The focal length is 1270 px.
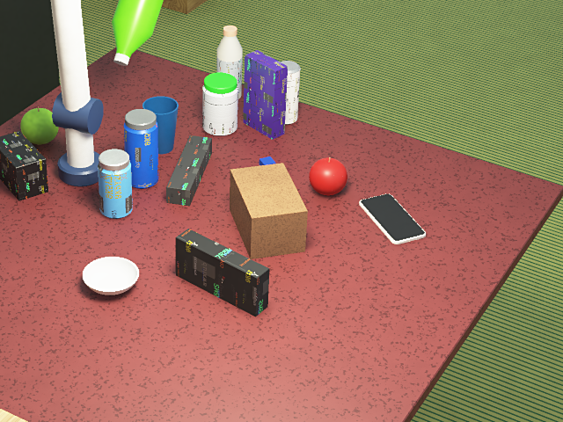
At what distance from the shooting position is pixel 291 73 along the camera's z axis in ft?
8.802

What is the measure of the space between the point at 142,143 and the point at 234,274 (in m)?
0.402

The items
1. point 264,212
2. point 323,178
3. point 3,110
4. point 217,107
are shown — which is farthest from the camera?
point 3,110

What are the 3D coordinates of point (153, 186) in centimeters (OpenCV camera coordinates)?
(-25.8, -4.9, 254.7)

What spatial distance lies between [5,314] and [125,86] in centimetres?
81.4

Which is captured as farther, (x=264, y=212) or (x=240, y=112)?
(x=240, y=112)

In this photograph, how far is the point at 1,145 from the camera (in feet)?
8.212

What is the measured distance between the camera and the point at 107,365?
2115 millimetres

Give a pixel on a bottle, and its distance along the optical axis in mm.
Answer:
(230, 55), 2767 mm

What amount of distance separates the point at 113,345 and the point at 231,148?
0.661 metres

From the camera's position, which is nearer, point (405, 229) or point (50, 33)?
point (405, 229)

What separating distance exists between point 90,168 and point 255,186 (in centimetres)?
36.3

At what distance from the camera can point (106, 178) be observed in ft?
7.853

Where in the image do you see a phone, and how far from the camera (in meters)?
(392,219), 2.474 meters

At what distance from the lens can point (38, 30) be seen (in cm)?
392.5

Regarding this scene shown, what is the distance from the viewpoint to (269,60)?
8.692 feet

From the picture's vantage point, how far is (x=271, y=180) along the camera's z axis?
2.411 metres

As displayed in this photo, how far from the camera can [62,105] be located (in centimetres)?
245.7

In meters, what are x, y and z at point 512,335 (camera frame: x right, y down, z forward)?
(0.616, 0.332, 3.375)
